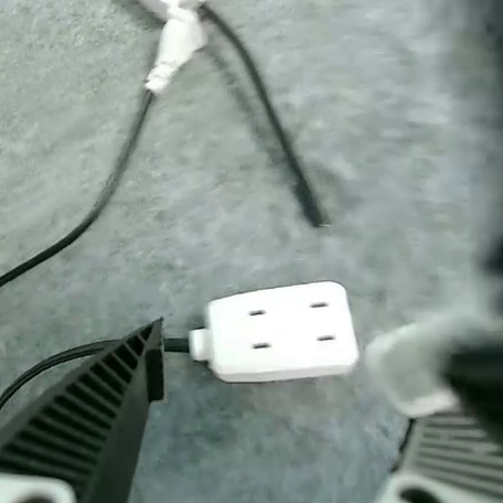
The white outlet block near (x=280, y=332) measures 1.3 inches across.
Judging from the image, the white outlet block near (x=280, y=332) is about 2.3 inches long.
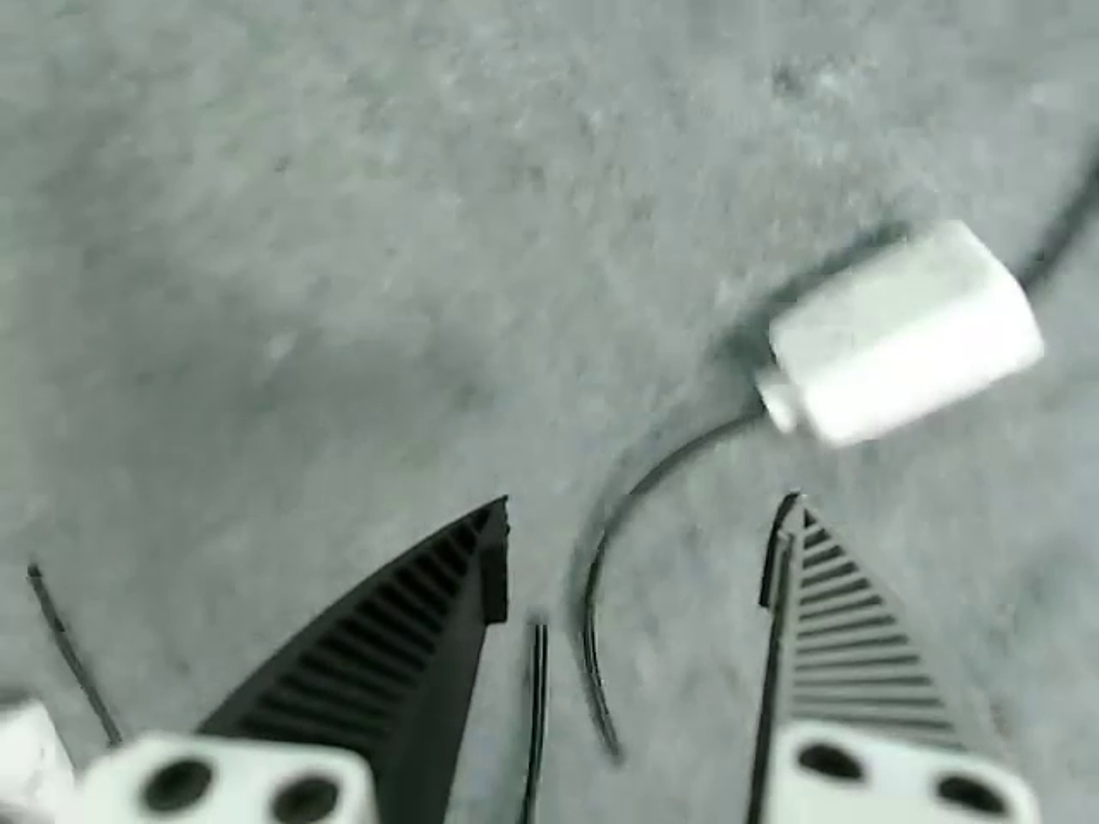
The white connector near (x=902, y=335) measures 1.5 inches across.
